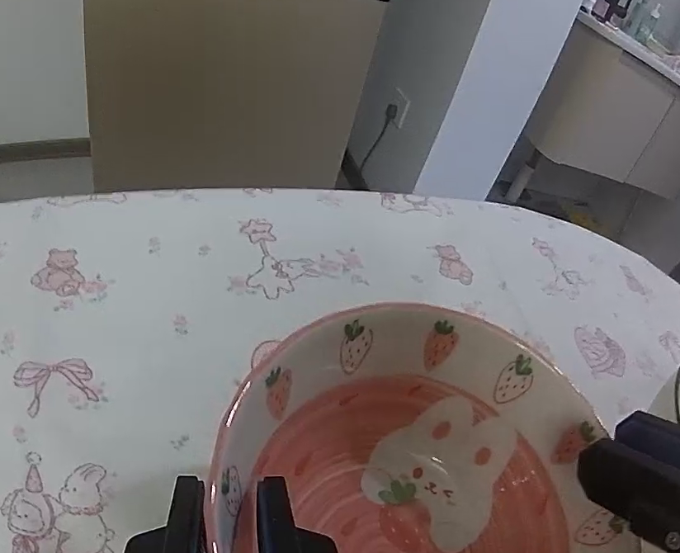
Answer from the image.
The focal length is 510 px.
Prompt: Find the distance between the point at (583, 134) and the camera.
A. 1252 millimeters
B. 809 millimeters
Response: A

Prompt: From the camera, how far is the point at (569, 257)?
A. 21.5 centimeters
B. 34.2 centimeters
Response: B

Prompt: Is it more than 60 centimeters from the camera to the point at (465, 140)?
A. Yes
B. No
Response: A

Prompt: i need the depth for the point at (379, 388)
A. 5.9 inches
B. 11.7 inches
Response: A

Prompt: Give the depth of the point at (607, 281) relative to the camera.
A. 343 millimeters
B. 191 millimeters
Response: A

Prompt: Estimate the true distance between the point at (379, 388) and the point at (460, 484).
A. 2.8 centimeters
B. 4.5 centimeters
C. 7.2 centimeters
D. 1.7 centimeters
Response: B

